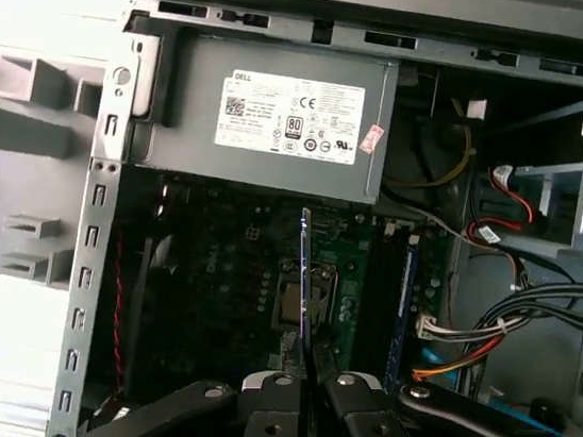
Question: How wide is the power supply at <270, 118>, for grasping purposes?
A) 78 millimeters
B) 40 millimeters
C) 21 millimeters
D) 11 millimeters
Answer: A

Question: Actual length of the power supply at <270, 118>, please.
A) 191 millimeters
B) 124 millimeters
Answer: B

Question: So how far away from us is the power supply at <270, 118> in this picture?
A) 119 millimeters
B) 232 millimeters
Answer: B

